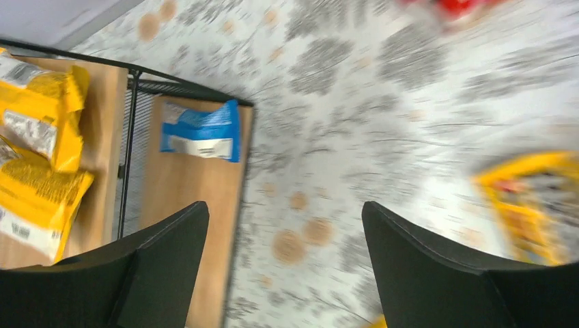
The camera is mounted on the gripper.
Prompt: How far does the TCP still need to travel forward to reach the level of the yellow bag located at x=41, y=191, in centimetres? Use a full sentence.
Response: Along the tool axis, the yellow bag located at x=41, y=191 sits beyond the tool tip by 3 centimetres.

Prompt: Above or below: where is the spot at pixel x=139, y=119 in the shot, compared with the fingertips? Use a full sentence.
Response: In the shot, the spot at pixel x=139, y=119 is above the fingertips.

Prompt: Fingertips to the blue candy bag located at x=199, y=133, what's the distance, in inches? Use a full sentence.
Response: The separation between the fingertips and the blue candy bag located at x=199, y=133 measures 8 inches.

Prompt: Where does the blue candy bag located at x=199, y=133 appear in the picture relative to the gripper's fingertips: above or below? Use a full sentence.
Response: In the picture, the blue candy bag located at x=199, y=133 is above the gripper's fingertips.

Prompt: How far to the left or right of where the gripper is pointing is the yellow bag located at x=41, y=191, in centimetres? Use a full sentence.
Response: To be in line with the yellow bag located at x=41, y=191, the fingertips should slide 16 centimetres to the left.

